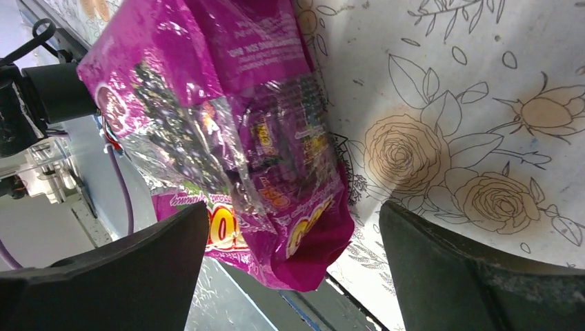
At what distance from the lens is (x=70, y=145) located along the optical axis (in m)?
0.671

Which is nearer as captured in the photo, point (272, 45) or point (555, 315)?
point (555, 315)

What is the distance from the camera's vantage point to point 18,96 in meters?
0.294

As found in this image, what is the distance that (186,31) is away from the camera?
105mm

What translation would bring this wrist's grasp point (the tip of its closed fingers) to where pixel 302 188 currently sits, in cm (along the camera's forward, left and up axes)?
(-1.7, -0.4, 1.0)

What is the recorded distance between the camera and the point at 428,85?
0.116 metres

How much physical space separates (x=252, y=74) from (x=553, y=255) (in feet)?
0.433

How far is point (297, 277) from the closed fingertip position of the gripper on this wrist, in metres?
0.034

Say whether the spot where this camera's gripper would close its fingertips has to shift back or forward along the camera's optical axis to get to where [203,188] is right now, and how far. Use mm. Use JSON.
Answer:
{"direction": "forward", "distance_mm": 26}

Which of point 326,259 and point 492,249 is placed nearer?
point 492,249

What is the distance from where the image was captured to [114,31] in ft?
0.420

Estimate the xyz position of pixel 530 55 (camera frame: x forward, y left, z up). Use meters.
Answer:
(0.093, -0.074, 0.036)

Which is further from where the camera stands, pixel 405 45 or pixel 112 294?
pixel 405 45

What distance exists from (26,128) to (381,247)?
360 mm

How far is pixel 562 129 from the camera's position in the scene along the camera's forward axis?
9.5cm

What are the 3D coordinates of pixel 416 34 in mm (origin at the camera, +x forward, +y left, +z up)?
(112, -46, 51)

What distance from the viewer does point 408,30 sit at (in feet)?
0.373

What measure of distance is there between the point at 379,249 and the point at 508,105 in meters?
0.097

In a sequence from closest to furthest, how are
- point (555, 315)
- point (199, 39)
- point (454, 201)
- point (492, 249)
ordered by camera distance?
1. point (555, 315)
2. point (492, 249)
3. point (199, 39)
4. point (454, 201)

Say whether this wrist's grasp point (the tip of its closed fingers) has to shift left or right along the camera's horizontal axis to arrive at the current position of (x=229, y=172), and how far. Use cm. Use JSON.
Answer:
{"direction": "left", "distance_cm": 2.7}

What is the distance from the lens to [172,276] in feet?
0.337

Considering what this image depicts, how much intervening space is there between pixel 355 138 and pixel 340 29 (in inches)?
2.01

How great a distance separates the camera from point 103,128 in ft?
1.383

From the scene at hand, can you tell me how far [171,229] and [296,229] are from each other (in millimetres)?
52

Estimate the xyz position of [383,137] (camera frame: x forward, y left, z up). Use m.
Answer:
(0.138, -0.041, 0.015)

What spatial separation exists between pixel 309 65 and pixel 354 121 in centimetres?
3.6

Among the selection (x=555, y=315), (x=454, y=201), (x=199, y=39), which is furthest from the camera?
(x=454, y=201)
